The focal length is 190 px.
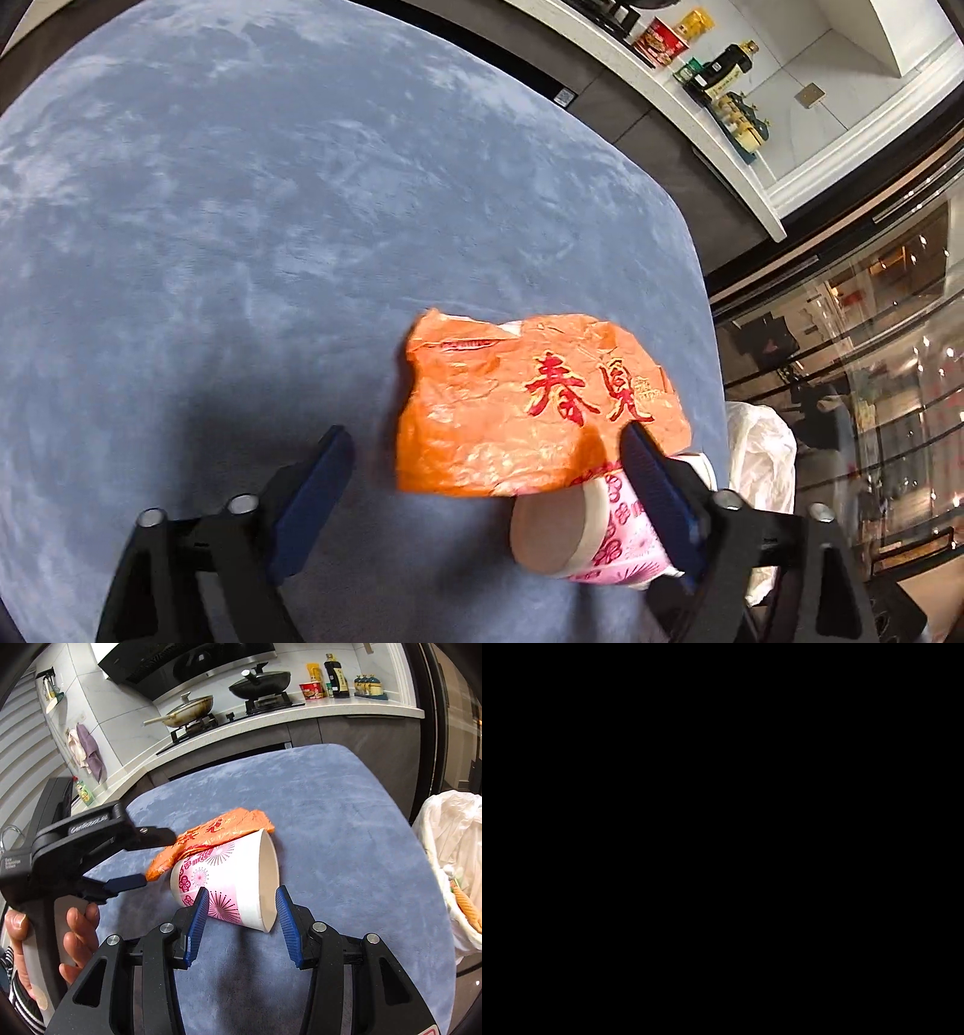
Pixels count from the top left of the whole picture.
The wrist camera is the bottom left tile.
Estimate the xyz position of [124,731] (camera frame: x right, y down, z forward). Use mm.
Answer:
(-666, -652, 757)

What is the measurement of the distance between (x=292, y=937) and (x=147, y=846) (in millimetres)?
126

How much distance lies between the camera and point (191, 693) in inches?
36.01

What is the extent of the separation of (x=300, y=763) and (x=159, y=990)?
38.7 cm

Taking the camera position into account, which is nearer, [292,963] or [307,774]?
[292,963]

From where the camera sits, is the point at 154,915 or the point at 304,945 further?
the point at 154,915

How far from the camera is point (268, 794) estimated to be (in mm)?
286

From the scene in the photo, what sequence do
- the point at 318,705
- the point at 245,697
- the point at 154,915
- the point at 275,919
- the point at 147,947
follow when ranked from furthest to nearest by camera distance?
the point at 245,697
the point at 318,705
the point at 154,915
the point at 275,919
the point at 147,947

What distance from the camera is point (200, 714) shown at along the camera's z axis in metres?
0.78

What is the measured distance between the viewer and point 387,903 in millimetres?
119

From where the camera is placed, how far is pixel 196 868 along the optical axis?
0.494ft

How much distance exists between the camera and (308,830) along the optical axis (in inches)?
8.15

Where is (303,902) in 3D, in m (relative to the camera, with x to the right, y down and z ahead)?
(0.053, 0.050, 0.152)

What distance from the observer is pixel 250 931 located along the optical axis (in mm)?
150

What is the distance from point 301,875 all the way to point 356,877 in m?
0.05

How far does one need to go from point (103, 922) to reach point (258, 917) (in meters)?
0.25

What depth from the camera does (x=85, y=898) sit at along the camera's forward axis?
0.468ft
